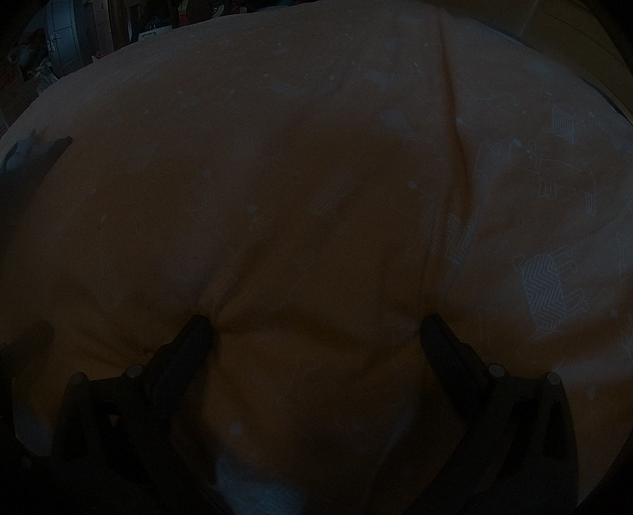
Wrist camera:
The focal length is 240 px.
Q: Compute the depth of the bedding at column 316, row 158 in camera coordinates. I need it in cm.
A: 14.7 cm
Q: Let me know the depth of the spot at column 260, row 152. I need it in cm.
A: 15.2 cm
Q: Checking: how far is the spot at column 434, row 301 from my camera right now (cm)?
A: 9.8 cm
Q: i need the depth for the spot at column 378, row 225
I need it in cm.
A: 11.5 cm
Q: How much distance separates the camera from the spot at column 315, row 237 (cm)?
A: 11.2 cm
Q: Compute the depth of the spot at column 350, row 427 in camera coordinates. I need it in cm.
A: 8.2 cm
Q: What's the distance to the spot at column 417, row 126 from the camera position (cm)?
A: 14.5 cm
